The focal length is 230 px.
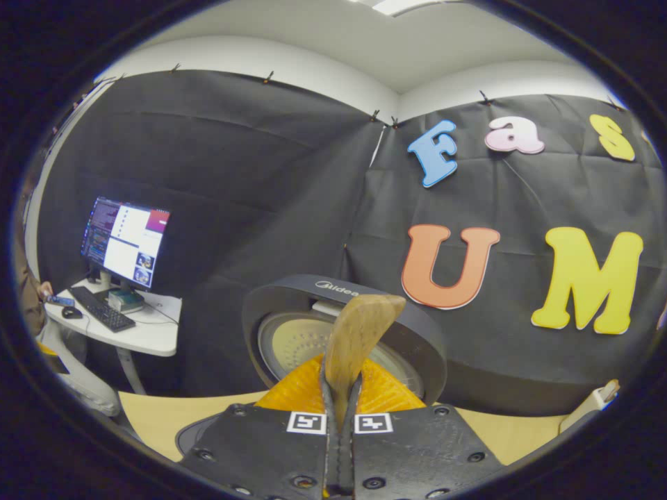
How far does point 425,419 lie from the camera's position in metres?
0.056

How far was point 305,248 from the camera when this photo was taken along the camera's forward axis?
99.1 cm

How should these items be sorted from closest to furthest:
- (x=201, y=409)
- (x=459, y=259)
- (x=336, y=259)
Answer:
(x=201, y=409), (x=459, y=259), (x=336, y=259)

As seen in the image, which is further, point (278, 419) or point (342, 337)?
point (342, 337)

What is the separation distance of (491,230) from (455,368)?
0.492 metres

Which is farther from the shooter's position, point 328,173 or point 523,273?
point 328,173

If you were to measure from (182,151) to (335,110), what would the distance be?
847 millimetres

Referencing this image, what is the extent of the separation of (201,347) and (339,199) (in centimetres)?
101.7

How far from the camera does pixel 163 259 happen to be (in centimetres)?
85.4

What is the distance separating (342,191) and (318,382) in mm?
1081

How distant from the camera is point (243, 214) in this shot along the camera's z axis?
0.894 metres

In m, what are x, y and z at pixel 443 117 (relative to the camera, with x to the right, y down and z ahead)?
(0.544, -0.788, 0.879)

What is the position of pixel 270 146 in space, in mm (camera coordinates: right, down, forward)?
(-287, -548, 927)

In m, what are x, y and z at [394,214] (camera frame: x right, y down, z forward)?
(0.261, -0.178, 0.942)

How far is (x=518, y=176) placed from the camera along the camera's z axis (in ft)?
1.762

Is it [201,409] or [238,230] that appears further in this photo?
[238,230]

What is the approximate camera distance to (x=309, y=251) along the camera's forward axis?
999 millimetres

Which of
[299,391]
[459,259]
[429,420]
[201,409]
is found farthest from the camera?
[459,259]

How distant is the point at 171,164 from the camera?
830 millimetres

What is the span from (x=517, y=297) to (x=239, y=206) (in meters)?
1.049

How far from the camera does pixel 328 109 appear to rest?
1048 mm

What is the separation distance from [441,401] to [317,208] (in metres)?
0.996

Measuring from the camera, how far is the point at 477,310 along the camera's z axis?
54.4 centimetres
